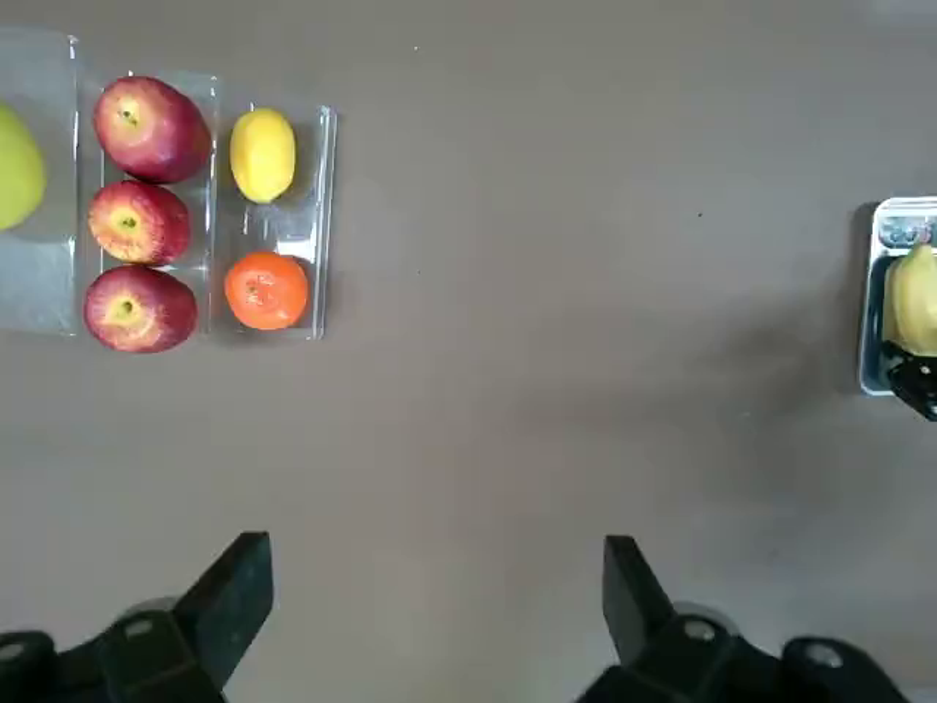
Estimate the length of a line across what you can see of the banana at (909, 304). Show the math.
Real size: about 10.0 cm
Endpoints: (909, 252), (909, 352)
Apparent size = 352 - 252 = 100 px
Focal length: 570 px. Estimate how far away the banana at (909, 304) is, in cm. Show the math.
Distance = focal length * real size / apparent size = 570 * 10.0 / 100 = 57.0 cm
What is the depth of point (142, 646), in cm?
9.2
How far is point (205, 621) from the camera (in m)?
0.108
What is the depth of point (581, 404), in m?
0.624
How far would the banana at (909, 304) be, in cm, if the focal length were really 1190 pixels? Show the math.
Distance = focal length * real size / apparent size = 1190 * 10.0 / 100 = 119.0 cm
